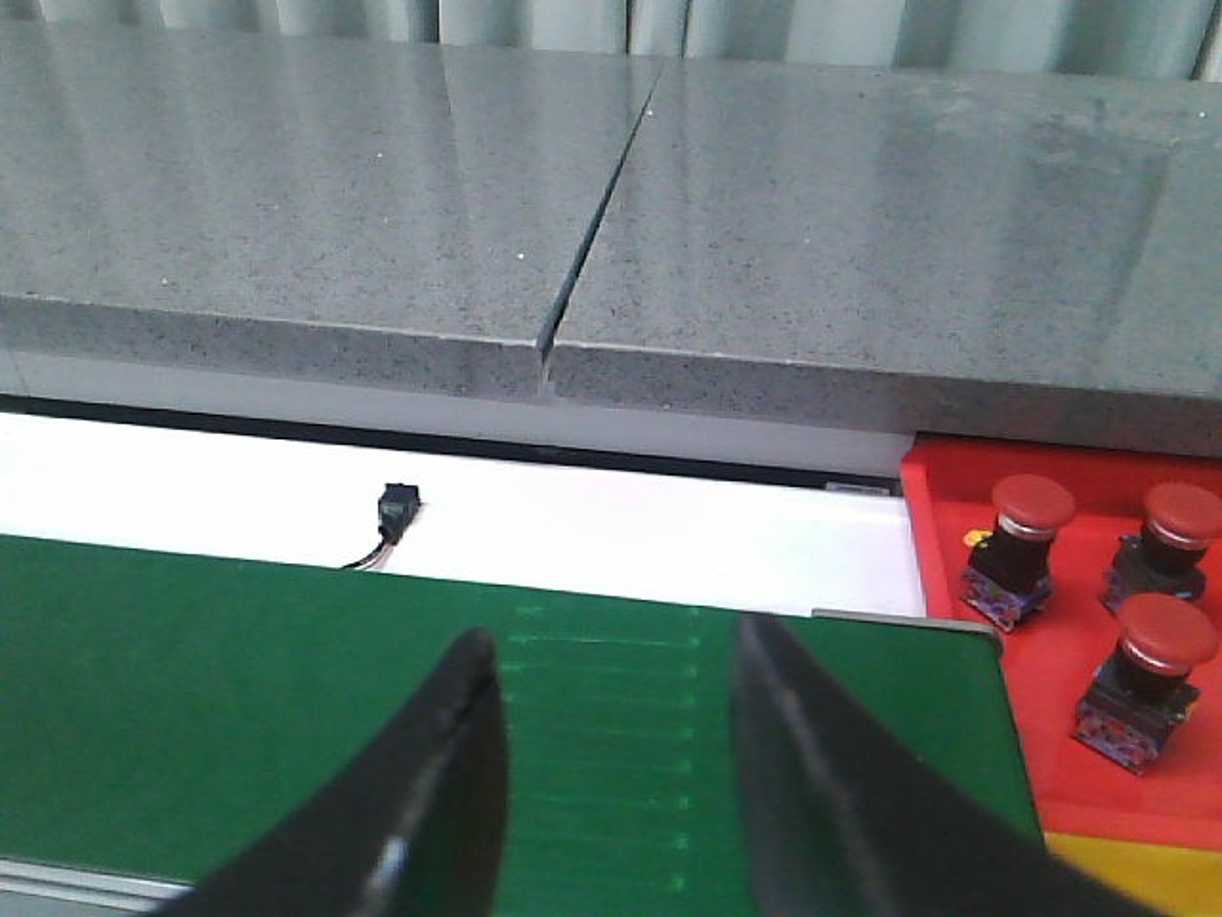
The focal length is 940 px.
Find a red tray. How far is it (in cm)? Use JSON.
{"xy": [1089, 793], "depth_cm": 41.2}
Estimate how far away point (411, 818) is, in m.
0.073
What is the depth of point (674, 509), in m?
0.569
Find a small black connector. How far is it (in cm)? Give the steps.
Position in the image: (401, 497)
Edges: (383, 537), (408, 486)
Size in the image = √((408 - 383)² + (537 - 486)²) = 57 px
Actual size ≈ 3.5 cm
Depth = focal length · actual size / size in the image = 940 · 3.5 / 57 = 57.7 cm
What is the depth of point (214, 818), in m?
0.331
